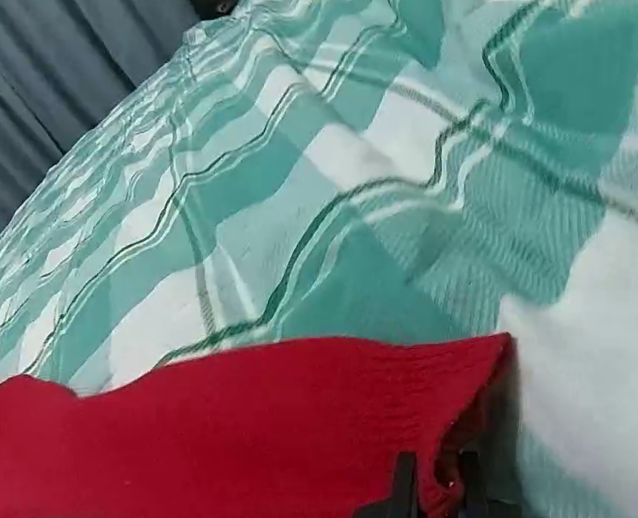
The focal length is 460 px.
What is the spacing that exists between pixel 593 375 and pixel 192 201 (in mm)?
296

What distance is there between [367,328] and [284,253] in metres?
0.078

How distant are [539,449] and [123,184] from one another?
1.805 feet

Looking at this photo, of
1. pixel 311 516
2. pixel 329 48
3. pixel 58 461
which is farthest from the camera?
pixel 329 48

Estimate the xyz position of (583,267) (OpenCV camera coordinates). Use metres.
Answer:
(0.077, 0.000, 0.119)

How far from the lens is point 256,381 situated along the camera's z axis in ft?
0.480

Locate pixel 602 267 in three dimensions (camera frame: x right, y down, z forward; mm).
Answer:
(82, 0, 115)

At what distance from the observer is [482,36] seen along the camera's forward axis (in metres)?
0.206

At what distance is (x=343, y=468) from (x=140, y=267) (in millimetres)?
252

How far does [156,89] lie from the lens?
3.302 ft

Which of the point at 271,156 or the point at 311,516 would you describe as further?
the point at 271,156

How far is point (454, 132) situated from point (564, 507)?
0.164 meters

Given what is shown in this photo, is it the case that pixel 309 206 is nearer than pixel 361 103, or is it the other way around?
pixel 309 206

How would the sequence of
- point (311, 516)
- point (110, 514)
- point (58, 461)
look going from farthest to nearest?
point (58, 461) > point (110, 514) > point (311, 516)

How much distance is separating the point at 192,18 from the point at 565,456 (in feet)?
7.308

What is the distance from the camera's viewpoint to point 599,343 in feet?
0.336

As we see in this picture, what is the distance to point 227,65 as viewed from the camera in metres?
0.659

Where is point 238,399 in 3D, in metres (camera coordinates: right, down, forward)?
(-0.028, 0.045, 0.147)

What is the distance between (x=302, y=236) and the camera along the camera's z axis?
221mm

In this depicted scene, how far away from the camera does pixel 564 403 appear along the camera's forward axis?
99 mm

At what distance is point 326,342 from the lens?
0.469 feet

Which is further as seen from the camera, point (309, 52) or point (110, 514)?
point (309, 52)

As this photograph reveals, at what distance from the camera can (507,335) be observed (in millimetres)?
119
